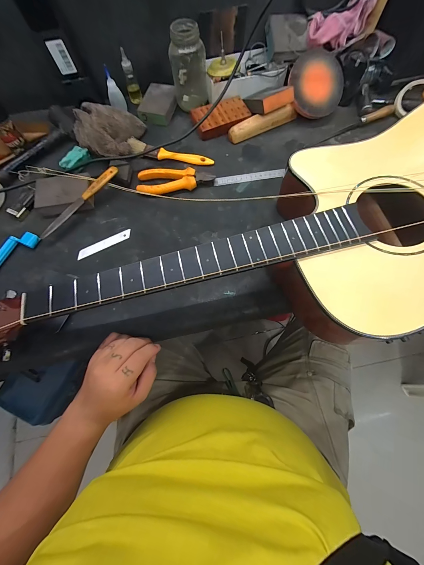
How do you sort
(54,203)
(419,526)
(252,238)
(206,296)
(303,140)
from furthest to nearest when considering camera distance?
(419,526)
(303,140)
(54,203)
(206,296)
(252,238)

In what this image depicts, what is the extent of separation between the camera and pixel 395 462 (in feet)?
3.00

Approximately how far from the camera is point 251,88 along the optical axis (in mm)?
504

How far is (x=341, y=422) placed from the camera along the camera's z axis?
0.45m

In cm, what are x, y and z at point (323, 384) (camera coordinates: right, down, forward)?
(23.0, 21.3, 47.6)

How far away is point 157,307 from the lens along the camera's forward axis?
37.9cm

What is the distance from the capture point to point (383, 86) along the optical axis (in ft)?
1.73

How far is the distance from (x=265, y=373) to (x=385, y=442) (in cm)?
83.7

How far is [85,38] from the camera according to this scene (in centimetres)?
42.2

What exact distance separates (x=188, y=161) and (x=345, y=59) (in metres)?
0.40

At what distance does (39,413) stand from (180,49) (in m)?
0.99

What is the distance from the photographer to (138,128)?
0.50 metres

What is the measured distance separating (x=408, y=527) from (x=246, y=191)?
4.327ft

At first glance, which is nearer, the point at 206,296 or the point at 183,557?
the point at 183,557

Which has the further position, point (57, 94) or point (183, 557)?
point (57, 94)

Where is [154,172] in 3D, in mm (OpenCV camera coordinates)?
(-113, -216, 452)

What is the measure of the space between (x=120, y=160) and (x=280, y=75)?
0.39m

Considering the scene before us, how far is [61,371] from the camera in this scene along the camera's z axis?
70.8cm

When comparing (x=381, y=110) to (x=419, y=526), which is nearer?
(x=381, y=110)

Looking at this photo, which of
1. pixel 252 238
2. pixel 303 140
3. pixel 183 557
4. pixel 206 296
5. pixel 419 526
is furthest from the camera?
pixel 419 526

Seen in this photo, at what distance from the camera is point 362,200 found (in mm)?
433

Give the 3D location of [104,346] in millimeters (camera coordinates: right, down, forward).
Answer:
(-160, 95, 341)

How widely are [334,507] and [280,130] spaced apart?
2.098 ft
